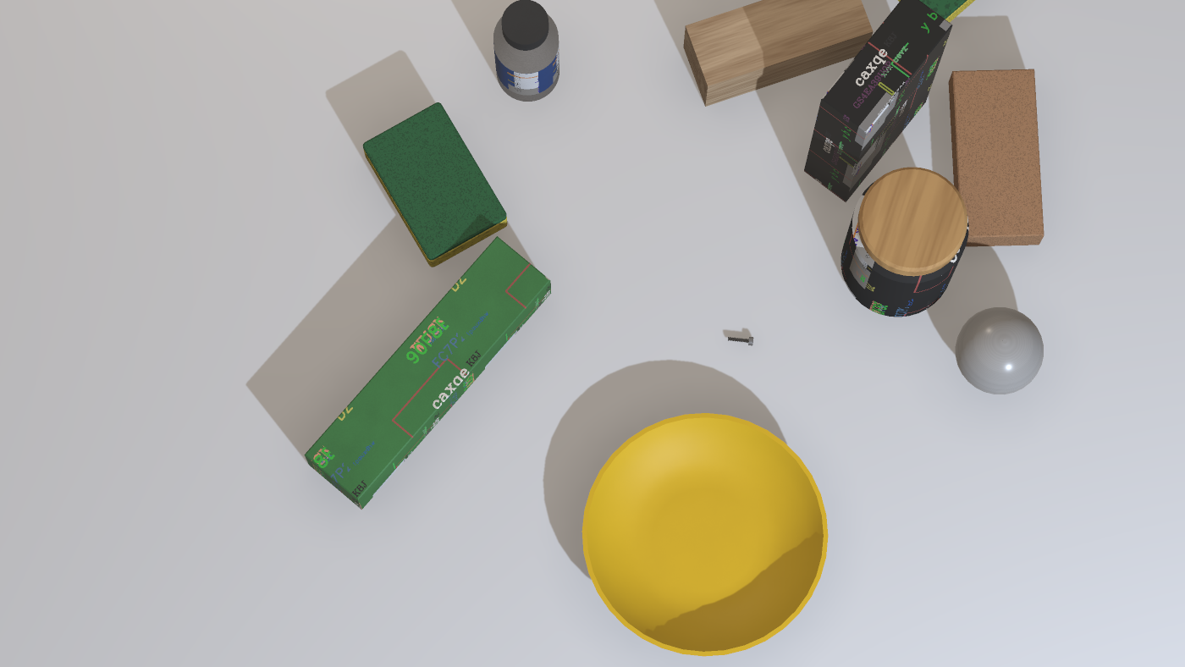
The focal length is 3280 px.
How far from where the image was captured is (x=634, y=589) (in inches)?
82.75

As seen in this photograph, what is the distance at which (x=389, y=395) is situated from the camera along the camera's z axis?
210.1cm

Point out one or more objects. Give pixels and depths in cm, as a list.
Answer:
- bowl [705,534]: 211.6 cm

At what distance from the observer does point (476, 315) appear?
211.3 centimetres

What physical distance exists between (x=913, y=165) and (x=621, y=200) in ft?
0.640

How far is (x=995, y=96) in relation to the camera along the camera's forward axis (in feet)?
7.078

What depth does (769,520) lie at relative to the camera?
2.117m

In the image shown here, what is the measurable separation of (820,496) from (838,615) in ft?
0.260

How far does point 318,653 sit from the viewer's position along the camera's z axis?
210.2 cm

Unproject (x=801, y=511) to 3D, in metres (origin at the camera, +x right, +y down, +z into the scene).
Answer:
(0.135, 0.114, 2.107)

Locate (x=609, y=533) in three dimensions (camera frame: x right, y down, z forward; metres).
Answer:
(0.011, 0.129, 2.106)

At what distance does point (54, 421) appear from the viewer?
213.5cm

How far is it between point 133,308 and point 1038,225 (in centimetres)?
59.5

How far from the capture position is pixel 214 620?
210.7 centimetres

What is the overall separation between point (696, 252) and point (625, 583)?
227 mm
